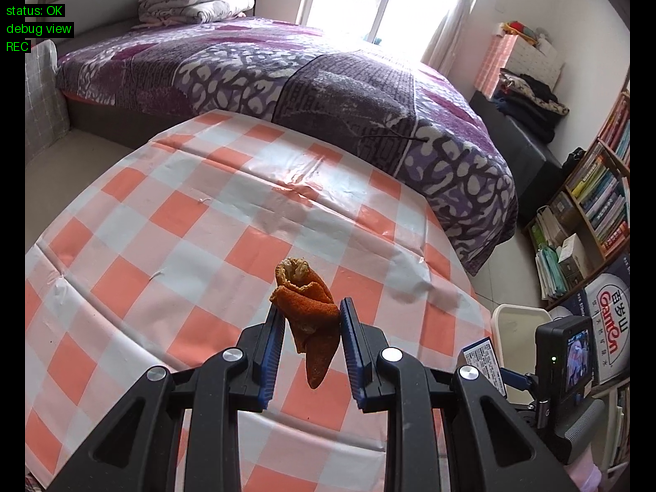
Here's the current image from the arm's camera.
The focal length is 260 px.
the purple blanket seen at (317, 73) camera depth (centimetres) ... 45
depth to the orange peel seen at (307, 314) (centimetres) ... 10
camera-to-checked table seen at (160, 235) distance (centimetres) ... 24
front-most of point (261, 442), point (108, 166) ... point (261, 442)
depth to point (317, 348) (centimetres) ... 11
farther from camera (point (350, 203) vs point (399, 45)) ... point (399, 45)
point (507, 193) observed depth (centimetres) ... 44
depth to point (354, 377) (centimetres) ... 7
